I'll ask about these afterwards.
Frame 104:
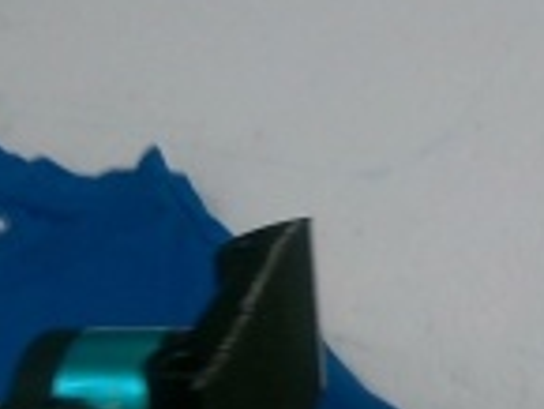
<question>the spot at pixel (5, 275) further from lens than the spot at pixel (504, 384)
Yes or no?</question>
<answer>Yes</answer>
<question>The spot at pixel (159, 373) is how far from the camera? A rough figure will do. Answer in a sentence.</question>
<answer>Its depth is about 3 in.</answer>
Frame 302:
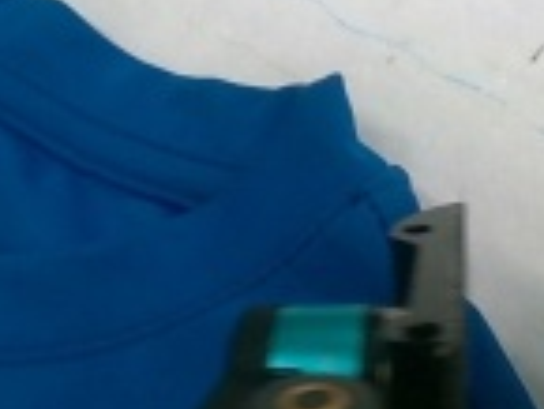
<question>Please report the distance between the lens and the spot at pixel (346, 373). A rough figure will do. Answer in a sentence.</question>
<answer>It's about 3 in away.</answer>
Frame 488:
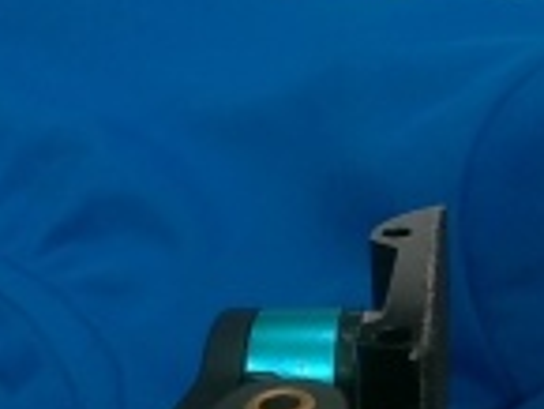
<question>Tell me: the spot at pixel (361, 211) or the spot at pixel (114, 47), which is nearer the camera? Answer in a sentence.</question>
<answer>The spot at pixel (361, 211) is nearer the lens.</answer>
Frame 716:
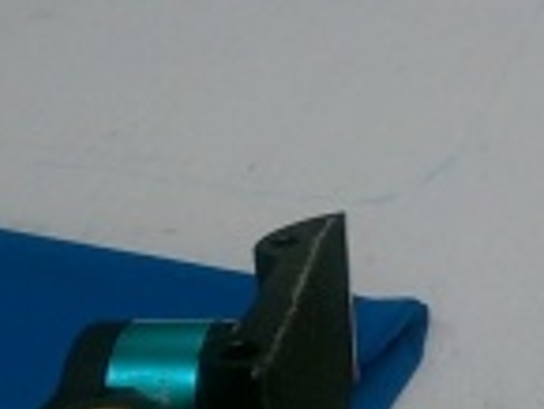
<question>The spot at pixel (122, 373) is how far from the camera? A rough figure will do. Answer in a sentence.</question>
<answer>Its depth is about 3 in.</answer>
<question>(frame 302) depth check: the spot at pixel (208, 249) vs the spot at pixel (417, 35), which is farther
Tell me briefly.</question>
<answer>The spot at pixel (417, 35).</answer>
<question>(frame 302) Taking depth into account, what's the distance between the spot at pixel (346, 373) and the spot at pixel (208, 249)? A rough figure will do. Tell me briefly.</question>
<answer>Best guess: 2 in.</answer>
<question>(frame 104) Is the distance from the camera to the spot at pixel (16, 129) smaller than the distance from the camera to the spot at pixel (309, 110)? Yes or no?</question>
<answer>No</answer>
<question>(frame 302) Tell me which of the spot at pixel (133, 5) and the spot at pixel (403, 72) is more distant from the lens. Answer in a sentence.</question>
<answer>The spot at pixel (133, 5) is the more distant one.</answer>
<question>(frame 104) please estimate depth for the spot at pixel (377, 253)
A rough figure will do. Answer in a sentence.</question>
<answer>I'd say 10 in.</answer>
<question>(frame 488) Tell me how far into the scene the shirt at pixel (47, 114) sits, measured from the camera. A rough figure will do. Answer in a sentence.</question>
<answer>It's about 9 in away.</answer>
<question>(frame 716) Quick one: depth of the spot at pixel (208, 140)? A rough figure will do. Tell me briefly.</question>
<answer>Depth: 13 in.</answer>
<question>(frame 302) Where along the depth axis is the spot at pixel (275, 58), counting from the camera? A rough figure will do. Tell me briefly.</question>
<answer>Around 6 in.</answer>
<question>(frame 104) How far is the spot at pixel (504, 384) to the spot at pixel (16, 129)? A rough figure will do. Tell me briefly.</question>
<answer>approx 10 in</answer>
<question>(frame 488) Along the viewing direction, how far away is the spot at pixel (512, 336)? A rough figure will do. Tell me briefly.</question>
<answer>5 in from the camera.</answer>
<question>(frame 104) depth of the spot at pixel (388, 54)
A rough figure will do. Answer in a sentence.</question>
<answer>It's 13 in away.</answer>
